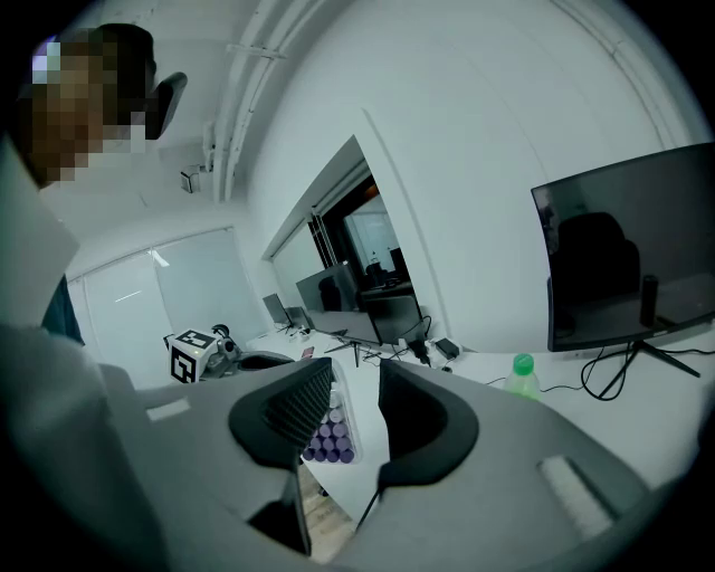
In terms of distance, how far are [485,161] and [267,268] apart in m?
2.577

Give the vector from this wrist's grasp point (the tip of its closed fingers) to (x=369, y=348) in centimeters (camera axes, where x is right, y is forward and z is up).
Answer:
(7.0, 74.9, -30.1)

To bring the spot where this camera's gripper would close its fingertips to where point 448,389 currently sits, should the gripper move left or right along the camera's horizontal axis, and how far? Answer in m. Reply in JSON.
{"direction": "right", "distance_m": 0.051}

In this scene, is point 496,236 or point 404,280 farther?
point 404,280

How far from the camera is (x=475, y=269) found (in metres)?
0.515

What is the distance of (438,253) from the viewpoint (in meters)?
0.593

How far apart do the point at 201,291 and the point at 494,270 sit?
9.168 ft

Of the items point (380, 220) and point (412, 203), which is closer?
point (412, 203)

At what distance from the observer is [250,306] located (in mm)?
2107

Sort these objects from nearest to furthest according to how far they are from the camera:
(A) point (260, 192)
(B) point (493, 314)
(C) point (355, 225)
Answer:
(B) point (493, 314), (C) point (355, 225), (A) point (260, 192)

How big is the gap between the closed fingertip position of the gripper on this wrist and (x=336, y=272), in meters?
0.579

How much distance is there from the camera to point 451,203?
50.4cm

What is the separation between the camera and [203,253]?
1807 mm

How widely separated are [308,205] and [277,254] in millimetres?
1138

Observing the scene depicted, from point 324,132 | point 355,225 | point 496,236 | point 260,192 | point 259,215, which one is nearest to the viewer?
point 496,236

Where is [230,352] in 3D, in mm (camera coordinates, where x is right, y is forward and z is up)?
(-209, 228, -118)

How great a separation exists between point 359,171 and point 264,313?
214.8cm

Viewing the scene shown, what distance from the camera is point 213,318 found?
1.787 metres

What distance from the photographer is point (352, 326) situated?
0.740 m

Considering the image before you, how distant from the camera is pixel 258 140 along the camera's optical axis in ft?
4.575

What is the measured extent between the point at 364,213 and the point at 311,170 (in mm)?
443

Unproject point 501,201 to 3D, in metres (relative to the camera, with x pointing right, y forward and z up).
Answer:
(0.438, 0.395, 0.242)

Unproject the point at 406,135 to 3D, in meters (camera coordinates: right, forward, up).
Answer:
(0.187, 0.516, 0.557)

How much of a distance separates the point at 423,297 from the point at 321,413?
25.76 inches

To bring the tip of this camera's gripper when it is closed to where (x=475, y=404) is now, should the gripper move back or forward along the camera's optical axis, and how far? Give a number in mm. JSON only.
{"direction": "back", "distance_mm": 54}

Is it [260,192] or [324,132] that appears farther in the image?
[260,192]

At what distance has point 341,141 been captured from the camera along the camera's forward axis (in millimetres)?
703
